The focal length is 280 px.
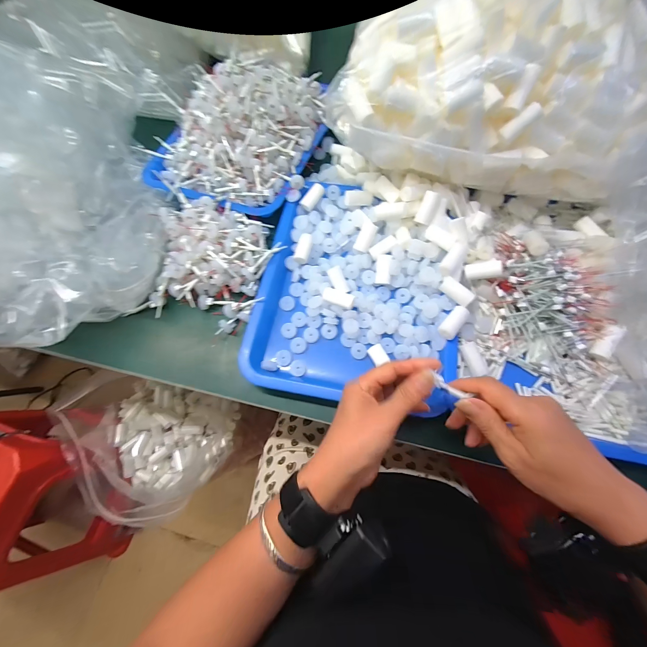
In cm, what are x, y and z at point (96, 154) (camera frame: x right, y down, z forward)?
(-34.2, -25.4, 42.0)

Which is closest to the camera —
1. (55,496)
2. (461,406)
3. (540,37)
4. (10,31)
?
(461,406)

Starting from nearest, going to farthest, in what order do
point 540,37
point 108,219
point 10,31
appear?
point 540,37, point 108,219, point 10,31

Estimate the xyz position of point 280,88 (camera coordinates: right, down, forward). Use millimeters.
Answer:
(-67, -368, 438)

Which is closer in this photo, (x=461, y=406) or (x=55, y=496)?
(x=461, y=406)

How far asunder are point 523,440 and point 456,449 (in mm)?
108

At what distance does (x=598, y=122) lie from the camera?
1.009 feet

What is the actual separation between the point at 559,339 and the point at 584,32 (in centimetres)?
32.6

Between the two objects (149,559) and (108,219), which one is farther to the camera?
(149,559)

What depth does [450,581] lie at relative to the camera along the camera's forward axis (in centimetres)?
37.5

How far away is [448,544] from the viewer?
408 millimetres

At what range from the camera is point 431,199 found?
1.196 ft

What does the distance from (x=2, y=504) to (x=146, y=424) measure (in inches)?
11.94

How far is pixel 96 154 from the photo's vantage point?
1.383ft

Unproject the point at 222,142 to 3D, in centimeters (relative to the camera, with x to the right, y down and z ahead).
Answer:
(-15.3, -27.3, 42.2)

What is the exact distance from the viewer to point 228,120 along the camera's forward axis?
412mm

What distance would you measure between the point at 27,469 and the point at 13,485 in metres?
0.04

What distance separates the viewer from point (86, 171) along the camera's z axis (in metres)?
0.42

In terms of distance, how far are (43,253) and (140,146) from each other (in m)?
0.25

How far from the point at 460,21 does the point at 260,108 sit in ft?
0.90

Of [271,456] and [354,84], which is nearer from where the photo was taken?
[354,84]

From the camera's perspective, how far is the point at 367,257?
1.337 ft

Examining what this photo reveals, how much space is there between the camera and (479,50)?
286mm
